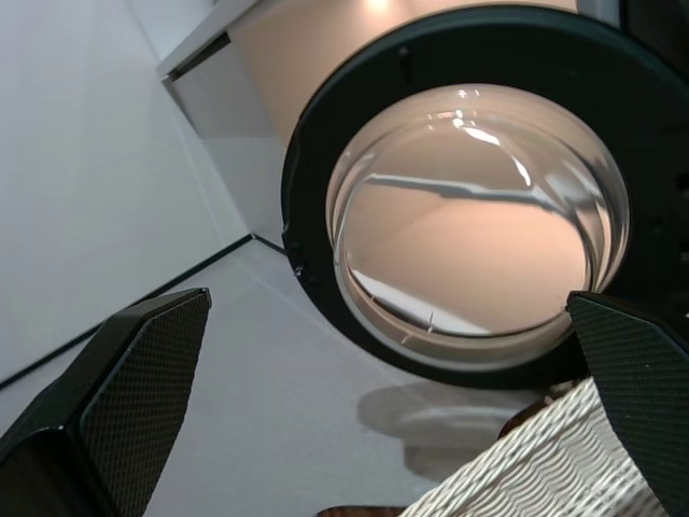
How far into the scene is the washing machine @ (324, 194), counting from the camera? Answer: 44.8 centimetres
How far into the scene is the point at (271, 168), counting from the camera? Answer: 115.7 centimetres
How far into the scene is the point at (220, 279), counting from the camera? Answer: 155.3 centimetres
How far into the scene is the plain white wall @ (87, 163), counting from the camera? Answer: 141.2 centimetres
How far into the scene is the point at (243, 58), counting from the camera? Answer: 92.1 centimetres
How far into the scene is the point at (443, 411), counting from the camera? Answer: 74.3 centimetres
